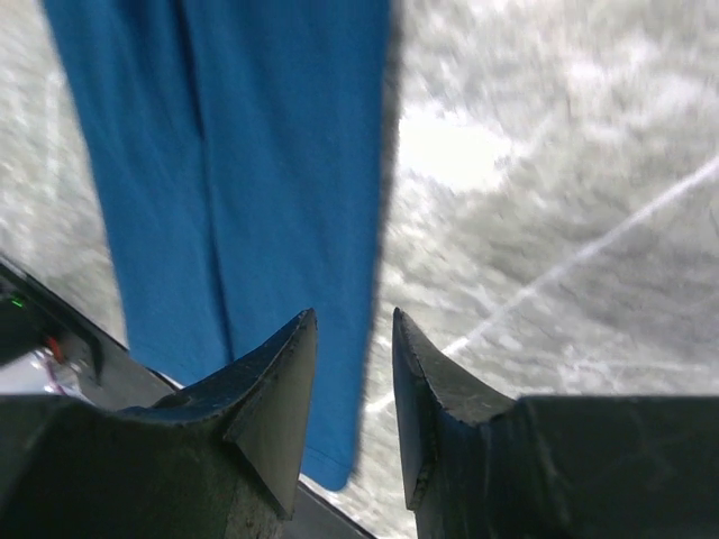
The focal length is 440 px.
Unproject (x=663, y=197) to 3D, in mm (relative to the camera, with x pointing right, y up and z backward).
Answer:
(92, 22, -136)

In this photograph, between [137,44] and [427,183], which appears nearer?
[427,183]

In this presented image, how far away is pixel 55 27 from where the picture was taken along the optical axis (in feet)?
0.751

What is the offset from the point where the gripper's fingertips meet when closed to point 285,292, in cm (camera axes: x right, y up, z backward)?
(-4.0, 0.5, -9.0)

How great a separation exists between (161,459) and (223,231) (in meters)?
0.205

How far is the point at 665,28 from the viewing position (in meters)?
0.120

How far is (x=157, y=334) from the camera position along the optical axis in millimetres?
336

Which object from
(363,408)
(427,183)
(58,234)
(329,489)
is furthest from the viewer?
(58,234)

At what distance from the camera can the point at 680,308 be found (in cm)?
14.7

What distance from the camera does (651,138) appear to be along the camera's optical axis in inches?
5.19

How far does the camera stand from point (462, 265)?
183mm

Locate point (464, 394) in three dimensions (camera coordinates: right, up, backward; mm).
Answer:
(17, -23, -79)

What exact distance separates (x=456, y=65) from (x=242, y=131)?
105 mm

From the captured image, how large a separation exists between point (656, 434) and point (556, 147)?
132 mm

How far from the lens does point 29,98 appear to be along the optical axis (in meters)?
0.301

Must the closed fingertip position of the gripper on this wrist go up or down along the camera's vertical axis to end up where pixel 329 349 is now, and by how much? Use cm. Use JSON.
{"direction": "down", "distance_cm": 2.6}

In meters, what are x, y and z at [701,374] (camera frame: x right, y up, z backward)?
(0.116, -0.037, -0.152)

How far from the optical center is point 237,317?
0.890 ft

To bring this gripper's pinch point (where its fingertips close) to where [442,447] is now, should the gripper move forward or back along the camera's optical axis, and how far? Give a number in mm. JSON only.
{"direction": "back", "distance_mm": 91}

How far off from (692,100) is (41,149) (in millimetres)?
391

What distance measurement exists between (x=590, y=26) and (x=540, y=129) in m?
0.032

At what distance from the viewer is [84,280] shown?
37.7 centimetres

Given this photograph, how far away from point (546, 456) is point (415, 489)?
6.6 centimetres

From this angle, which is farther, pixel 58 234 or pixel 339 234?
pixel 58 234

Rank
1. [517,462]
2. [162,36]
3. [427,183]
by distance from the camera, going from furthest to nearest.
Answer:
[162,36] > [427,183] > [517,462]

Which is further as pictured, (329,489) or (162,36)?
(329,489)

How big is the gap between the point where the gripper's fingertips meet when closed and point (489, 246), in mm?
64
